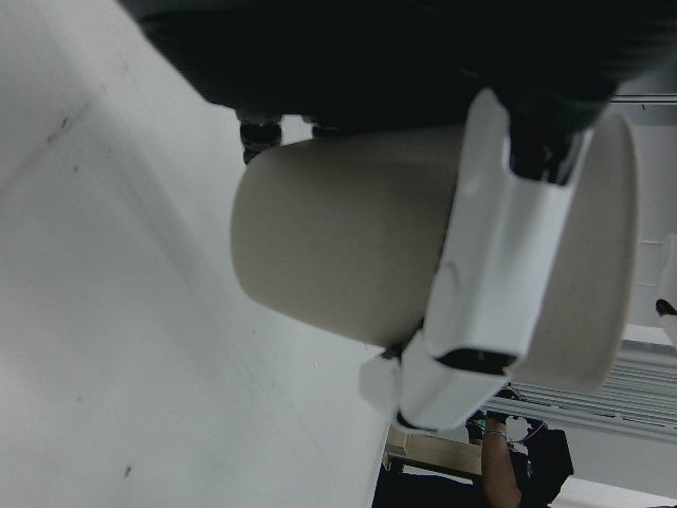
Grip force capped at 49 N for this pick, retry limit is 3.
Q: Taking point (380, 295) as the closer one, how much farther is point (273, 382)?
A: 468 millimeters.
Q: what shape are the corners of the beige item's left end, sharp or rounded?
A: rounded
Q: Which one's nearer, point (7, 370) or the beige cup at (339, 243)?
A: The beige cup at (339, 243).
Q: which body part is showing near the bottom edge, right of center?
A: arm
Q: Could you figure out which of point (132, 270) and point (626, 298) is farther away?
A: Point (132, 270).
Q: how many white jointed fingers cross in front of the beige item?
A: one
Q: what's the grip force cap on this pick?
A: The grip force is capped at 49 N.
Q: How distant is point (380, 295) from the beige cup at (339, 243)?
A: 15 millimeters.
